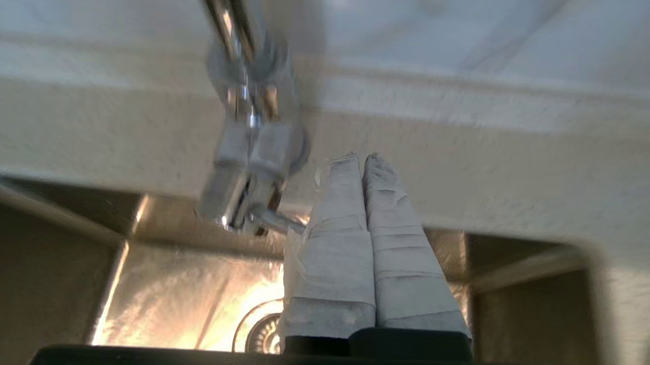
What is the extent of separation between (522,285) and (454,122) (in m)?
0.185

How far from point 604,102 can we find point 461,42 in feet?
0.410

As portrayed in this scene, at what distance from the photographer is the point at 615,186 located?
10.37 inches

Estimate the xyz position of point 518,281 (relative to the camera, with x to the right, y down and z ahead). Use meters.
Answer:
(0.198, 0.101, 0.341)

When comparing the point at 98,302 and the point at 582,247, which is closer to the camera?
the point at 582,247

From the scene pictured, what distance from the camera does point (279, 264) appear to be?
18.11 inches

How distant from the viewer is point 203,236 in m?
0.430

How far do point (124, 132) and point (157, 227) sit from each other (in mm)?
153

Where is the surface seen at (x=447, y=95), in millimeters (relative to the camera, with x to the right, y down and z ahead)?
(94, -67, 260)

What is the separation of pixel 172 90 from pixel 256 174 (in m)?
0.160

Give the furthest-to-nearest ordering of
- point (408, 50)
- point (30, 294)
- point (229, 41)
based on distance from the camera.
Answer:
point (30, 294), point (408, 50), point (229, 41)

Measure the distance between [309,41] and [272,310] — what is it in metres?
0.339

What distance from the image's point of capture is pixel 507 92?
25.2cm

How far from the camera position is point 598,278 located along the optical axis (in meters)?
0.247

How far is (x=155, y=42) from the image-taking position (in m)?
0.256

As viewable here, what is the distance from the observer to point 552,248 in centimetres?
27.0

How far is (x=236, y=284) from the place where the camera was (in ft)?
1.477

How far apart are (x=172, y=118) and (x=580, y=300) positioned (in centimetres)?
36.2

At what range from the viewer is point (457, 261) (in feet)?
1.152

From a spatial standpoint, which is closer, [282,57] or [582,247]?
[282,57]

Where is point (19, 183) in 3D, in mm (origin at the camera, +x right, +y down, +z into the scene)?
(-266, 1, 292)

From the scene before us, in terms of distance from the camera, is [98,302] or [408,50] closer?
[408,50]

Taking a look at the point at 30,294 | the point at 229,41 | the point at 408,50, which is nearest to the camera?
the point at 229,41
